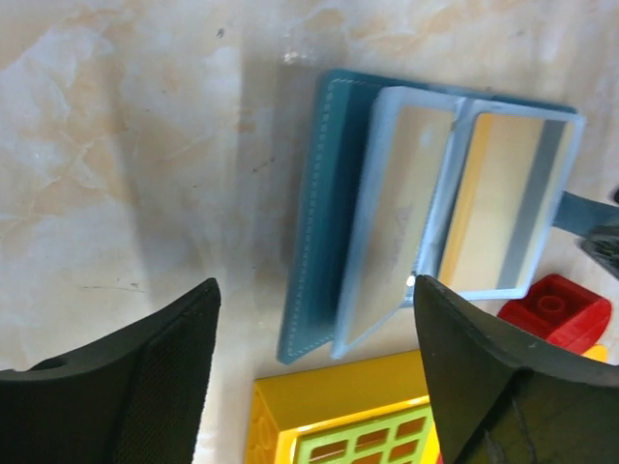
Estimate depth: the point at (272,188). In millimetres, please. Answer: 156 mm
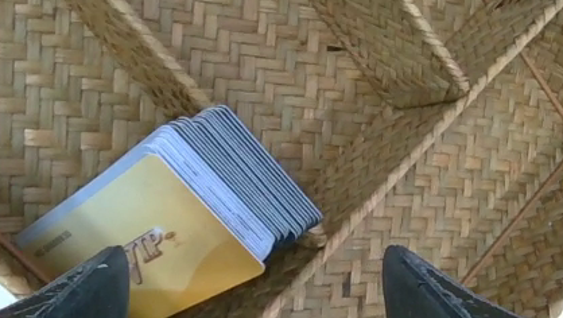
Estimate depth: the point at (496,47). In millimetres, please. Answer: 258 mm
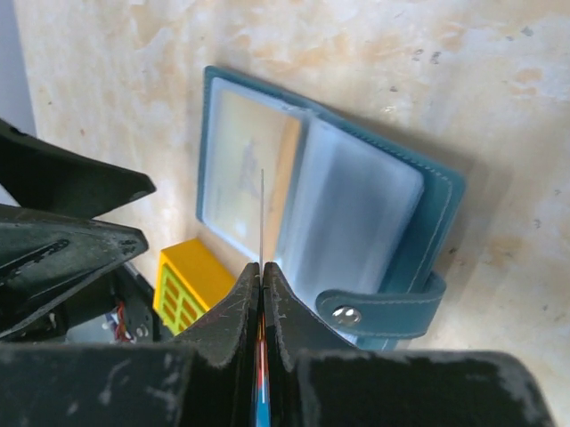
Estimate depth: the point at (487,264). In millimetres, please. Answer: 146 mm
